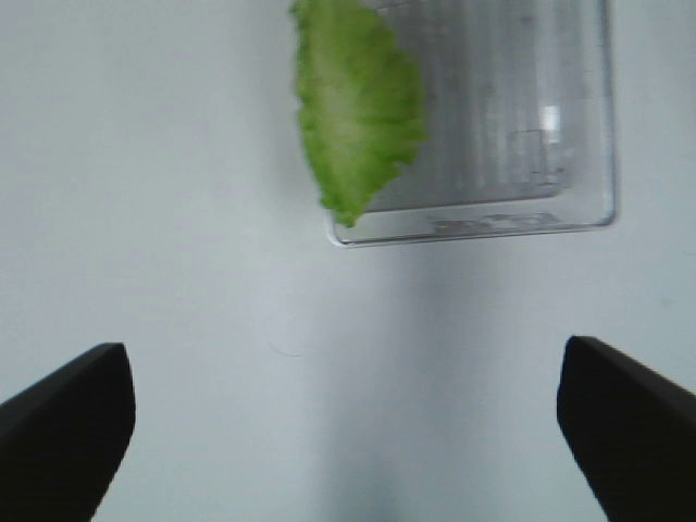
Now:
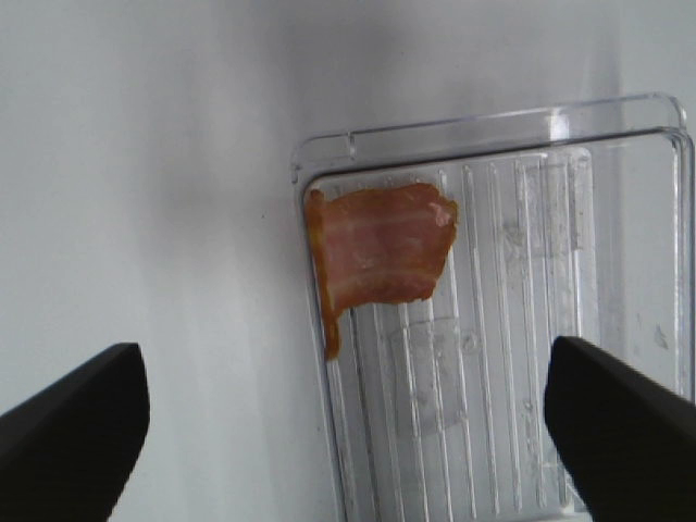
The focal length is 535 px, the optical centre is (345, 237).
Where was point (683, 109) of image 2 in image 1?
out of view
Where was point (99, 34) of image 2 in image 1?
out of view
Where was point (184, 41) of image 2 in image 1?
out of view
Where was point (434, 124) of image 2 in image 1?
out of view
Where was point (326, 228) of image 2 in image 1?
out of view
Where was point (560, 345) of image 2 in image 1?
on the gripper
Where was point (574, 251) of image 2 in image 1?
out of view
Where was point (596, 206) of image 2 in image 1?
out of view
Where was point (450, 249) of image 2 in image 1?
out of view
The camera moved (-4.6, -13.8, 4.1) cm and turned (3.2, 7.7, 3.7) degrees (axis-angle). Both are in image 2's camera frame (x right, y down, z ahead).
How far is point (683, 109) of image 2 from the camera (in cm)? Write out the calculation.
In image 1: out of view, so can't triangulate
Depth by eye ≈ 23.8 cm
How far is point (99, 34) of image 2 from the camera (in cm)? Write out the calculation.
In image 1: out of view, so can't triangulate
Depth by eye ≈ 20.7 cm
